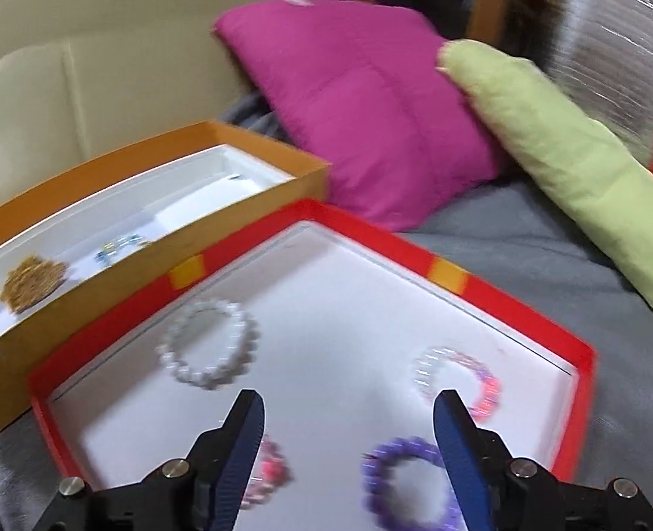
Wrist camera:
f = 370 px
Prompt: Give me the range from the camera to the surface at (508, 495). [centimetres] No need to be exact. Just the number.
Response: 6

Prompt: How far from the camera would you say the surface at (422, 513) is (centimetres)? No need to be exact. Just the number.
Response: 14

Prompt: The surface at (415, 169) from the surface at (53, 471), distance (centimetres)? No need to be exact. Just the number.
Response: 39

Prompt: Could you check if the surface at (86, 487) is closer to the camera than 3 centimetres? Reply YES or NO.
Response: NO.

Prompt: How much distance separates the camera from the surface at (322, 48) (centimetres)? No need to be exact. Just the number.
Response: 36

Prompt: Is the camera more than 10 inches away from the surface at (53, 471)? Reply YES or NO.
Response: NO.

